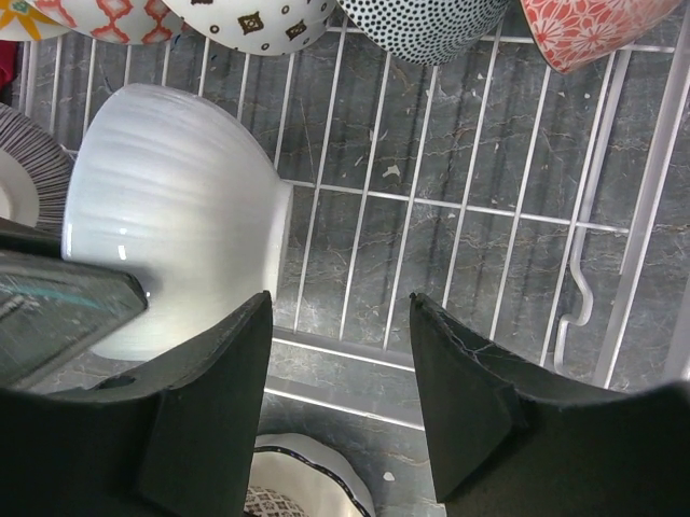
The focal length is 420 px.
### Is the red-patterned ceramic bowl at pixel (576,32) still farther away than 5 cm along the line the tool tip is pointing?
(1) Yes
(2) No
(1) Yes

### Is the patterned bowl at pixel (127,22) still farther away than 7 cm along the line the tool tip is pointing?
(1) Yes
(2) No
(1) Yes

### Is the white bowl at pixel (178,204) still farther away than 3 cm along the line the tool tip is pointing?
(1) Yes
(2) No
(2) No

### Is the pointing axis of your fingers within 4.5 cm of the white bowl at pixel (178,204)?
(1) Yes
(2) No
(2) No

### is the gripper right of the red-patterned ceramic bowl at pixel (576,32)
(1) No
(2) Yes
(1) No

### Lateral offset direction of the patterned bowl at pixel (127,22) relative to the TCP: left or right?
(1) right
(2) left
(2) left

